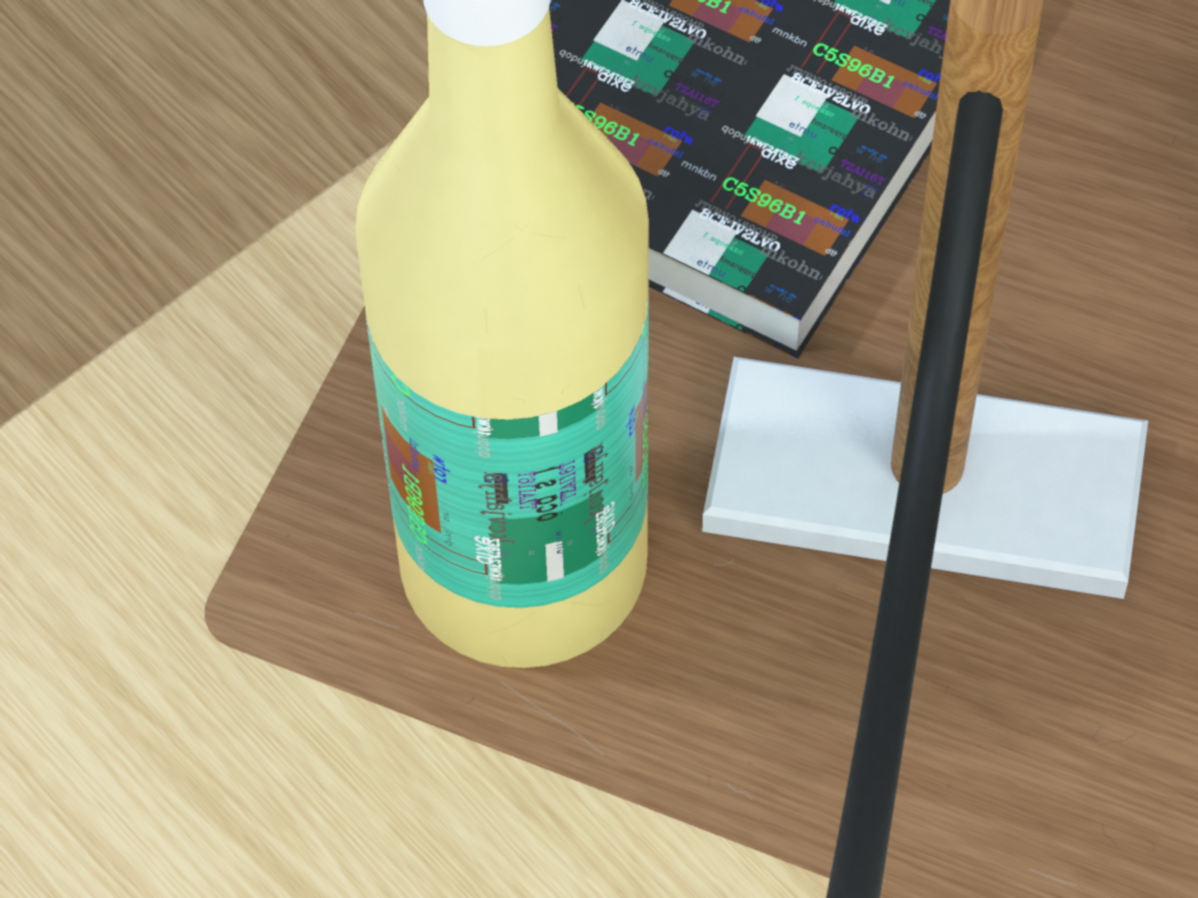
Prompt: depth of the surface at [622, 714]
Response: 102.3 cm

Prompt: How far away does the surface at [1089, 576] sit from the point where this was shot?
Response: 103.0 cm

Prompt: From where this photo was taken, how far away is the surface at [656, 203]?
Response: 108.5 cm

Prompt: How far does the surface at [403, 660] lie from the point of view of this shot?
Response: 103.3 cm

Prompt: Work out how far the surface at [1107, 401] is from the camera's viewpoint.
Response: 107.5 cm

